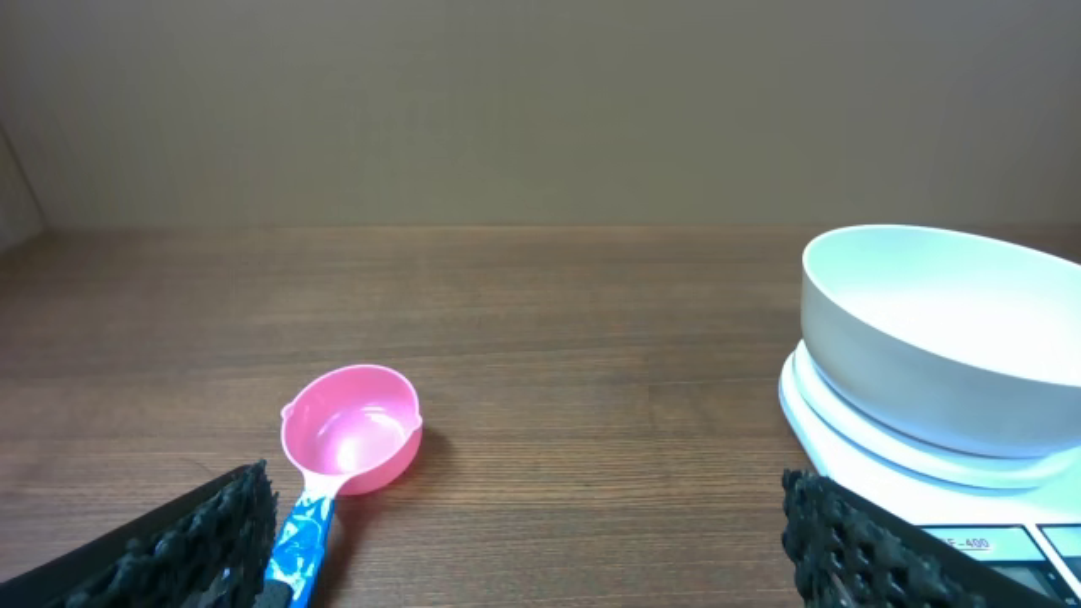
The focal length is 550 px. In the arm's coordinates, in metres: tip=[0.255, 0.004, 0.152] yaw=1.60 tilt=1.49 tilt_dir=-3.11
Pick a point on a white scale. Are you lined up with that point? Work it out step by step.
White scale: pixel (997, 505)
Where the gripper would land if lowered vertically: below the image
Offset right in the image ~ 0.224 m
Offset up in the image ~ 0.114 m
Image right, in the arm's axes = (cos(yaw), sin(yaw)) = (cos(1.60), sin(1.60)) = (-0.029, 1.000)
Image up, in the arm's axes = (-sin(yaw), cos(yaw)) = (-1.000, -0.029)
Move = offset right * image right + offset up * image up = 0.224 * (-0.029, 1.000) + 0.114 * (-1.000, -0.029) = (-0.120, 0.221) m
Target = tip + move = (0.255, 0.004) + (-0.120, 0.221) = (0.135, 0.225) m
Length of the move = sqrt((-0.120)**2 + 0.221**2) = 0.251 m
Lined up (within 0.02 m)? 0.251 >= 0.02, so no
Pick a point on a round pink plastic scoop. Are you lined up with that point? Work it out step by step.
Round pink plastic scoop: pixel (350, 419)
Where the gripper would land if lowered vertically: below the image
Offset right in the image ~ -0.116 m
Offset up in the image ~ 0.184 m
Image right, in the arm's axes = (cos(yaw), sin(yaw)) = (cos(1.60), sin(1.60)) = (-0.029, 1.000)
Image up, in the arm's axes = (-sin(yaw), cos(yaw)) = (-1.000, -0.029)
Move = offset right * image right + offset up * image up = -0.116 * (-0.029, 1.000) + 0.184 * (-1.000, -0.029) = (-0.181, -0.121) m
Target = tip + move = (0.255, 0.004) + (-0.181, -0.121) = (0.074, -0.117) m
Length of the move = sqrt((-0.181)**2 + (-0.121)**2) = 0.218 m
Lined up (within 0.02 m)? 0.218 >= 0.02, so no
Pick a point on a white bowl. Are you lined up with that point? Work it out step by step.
White bowl: pixel (939, 311)
Where the gripper would land if lowered vertically: below the image
Offset right in the image ~ 0.262 m
Offset up in the image ~ 0.241 m
Image right, in the arm's axes = (cos(yaw), sin(yaw)) = (cos(1.60), sin(1.60)) = (-0.029, 1.000)
Image up, in the arm's axes = (-sin(yaw), cos(yaw)) = (-1.000, -0.029)
Move = offset right * image right + offset up * image up = 0.262 * (-0.029, 1.000) + 0.241 * (-1.000, -0.029) = (-0.249, 0.255) m
Target = tip + move = (0.255, 0.004) + (-0.249, 0.255) = (0.006, 0.259) m
Length of the move = sqrt((-0.249)**2 + 0.255**2) = 0.356 m
Lined up (within 0.02 m)? 0.356 >= 0.02, so no
